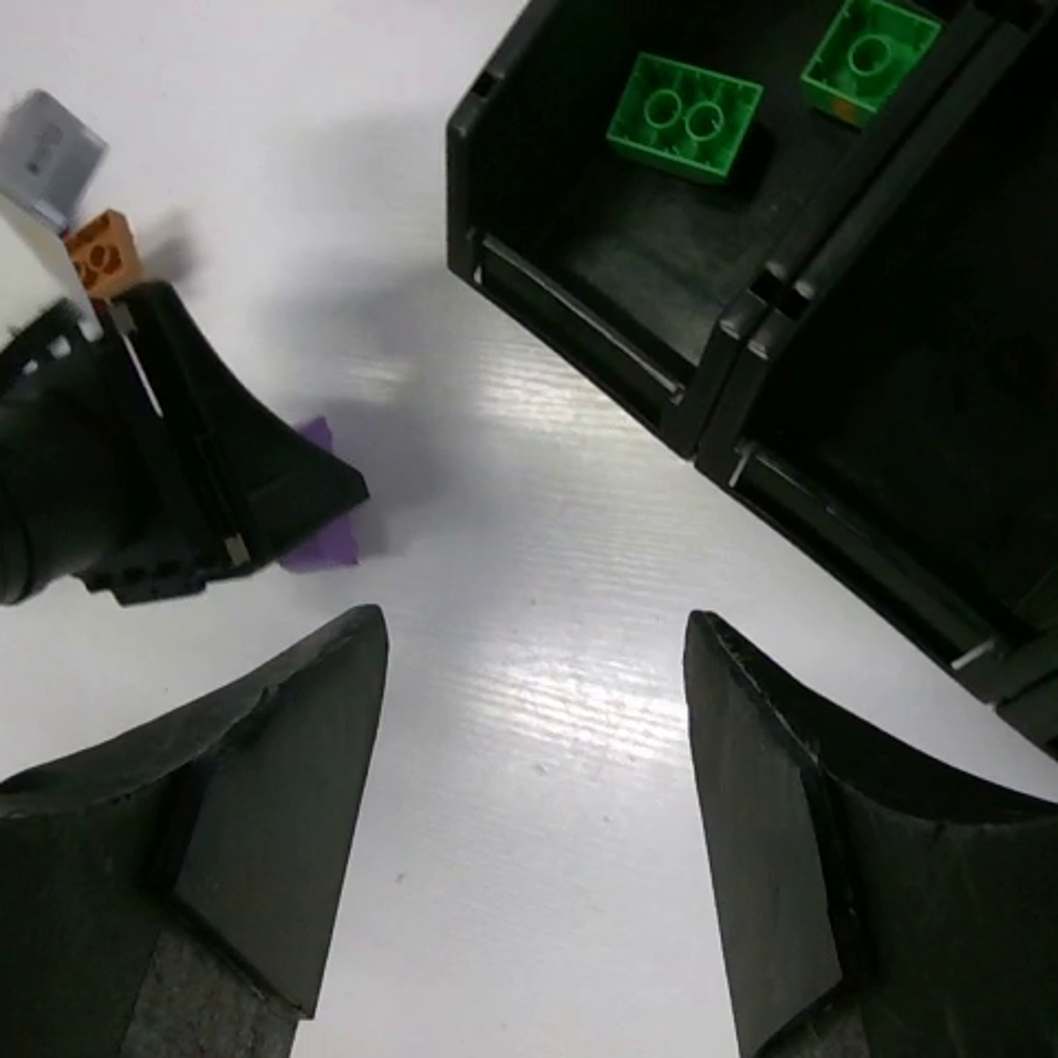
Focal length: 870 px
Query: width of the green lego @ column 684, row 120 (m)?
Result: ~0.045 meters.
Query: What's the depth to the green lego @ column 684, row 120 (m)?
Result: ~0.300 meters.
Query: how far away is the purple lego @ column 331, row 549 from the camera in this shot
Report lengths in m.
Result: ~0.357 meters.
